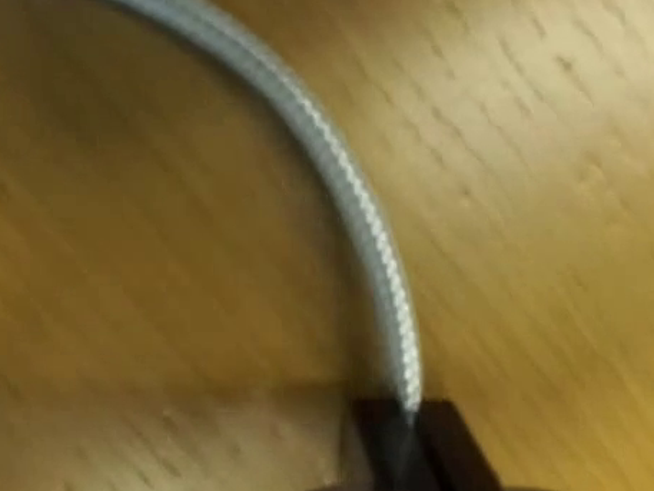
From the viewpoint of this photo, the spot at <238, 173> is 16.2 centimetres away.
Going straight from the spot at <394, 139> to the spot at <268, 153> covers 1.9 centimetres.
Along the camera's viewing axis, the spot at <428, 176> is 16.6 centimetres out.
The picture puts the spot at <268, 155> at a depth of 16.2 centimetres.
The spot at <49, 143> has a depth from the camera of 15.6 centimetres.
The spot at <268, 153> has a depth from the camera of 16.2 centimetres.
Seen from the camera, the spot at <394, 139> lies at a depth of 16.4 centimetres.
The spot at <295, 192> has a depth from the camera of 16.4 centimetres.
